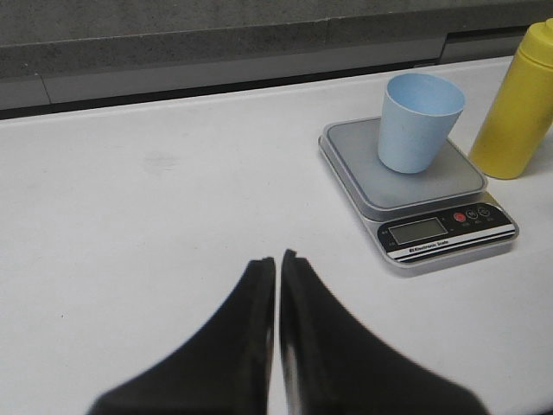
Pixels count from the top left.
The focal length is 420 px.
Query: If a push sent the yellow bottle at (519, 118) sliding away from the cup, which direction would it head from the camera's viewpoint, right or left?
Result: Right.
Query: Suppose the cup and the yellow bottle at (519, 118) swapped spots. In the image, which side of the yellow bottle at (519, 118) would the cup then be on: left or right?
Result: Right.
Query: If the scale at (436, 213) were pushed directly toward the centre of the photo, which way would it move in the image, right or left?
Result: Left.
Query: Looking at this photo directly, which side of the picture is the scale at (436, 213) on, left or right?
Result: Right.
